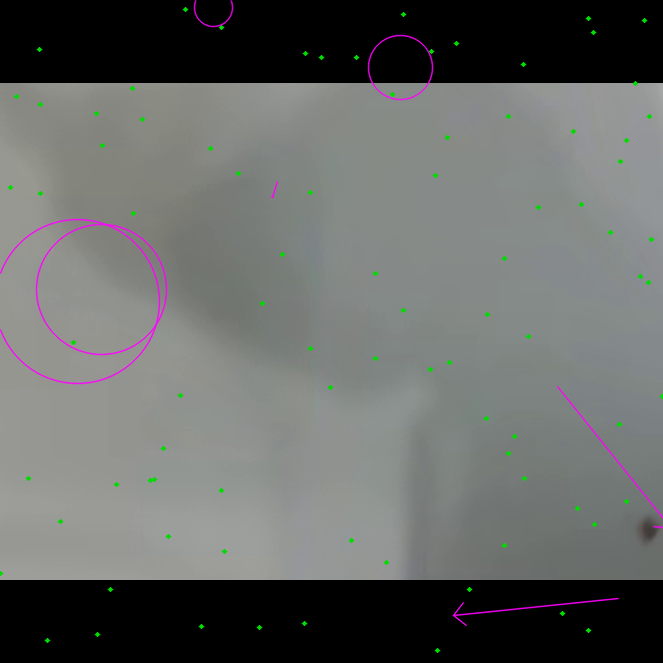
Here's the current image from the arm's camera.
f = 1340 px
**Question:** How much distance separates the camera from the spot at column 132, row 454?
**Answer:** About 23.6 cm

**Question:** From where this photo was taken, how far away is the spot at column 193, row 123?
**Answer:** About 25.4 cm

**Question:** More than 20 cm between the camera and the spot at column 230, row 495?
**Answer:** Yes

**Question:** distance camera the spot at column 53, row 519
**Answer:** About 23.3 cm

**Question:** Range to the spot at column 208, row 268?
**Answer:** About 24.7 cm

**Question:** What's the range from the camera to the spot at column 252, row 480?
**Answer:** About 23.8 cm

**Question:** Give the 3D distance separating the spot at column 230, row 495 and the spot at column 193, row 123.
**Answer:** About 7.0 cm

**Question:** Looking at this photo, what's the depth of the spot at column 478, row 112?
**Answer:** About 26.4 cm

